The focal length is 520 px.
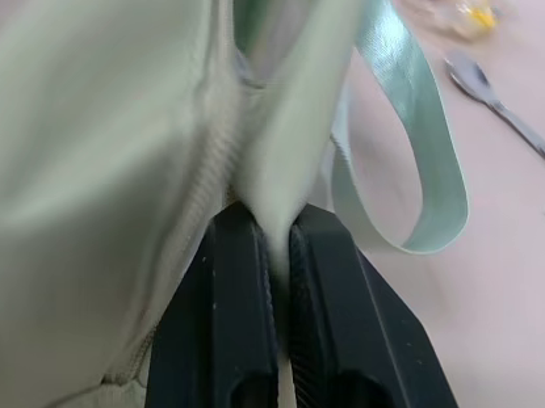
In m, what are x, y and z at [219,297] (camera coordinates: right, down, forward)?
(-0.007, 0.012, 0.067)

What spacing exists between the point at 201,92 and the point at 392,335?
0.163 ft

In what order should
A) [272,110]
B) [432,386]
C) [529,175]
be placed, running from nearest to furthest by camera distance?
1. [432,386]
2. [272,110]
3. [529,175]

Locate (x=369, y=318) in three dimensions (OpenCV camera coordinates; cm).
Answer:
(1.2, 1.4, 6.8)

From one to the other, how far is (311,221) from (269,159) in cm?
1.2

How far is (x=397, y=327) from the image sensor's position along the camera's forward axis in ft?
0.23

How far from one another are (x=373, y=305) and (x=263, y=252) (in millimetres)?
16

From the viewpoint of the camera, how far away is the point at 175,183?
0.09 metres

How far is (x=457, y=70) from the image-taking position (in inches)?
14.57

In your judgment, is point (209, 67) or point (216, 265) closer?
point (216, 265)

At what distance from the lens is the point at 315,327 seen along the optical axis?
0.07m

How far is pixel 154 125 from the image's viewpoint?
90 mm

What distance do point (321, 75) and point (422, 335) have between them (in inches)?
1.78

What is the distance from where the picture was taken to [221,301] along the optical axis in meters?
0.07

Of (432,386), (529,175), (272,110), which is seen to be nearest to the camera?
(432,386)

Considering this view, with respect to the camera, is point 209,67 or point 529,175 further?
point 529,175

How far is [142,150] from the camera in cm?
8.8

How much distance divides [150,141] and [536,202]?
296mm

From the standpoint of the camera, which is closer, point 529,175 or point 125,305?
point 125,305

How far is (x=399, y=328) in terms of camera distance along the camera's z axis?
2.71 inches

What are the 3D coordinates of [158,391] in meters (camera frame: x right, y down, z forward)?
(-0.013, 0.022, 0.062)

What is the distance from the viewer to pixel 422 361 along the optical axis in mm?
66
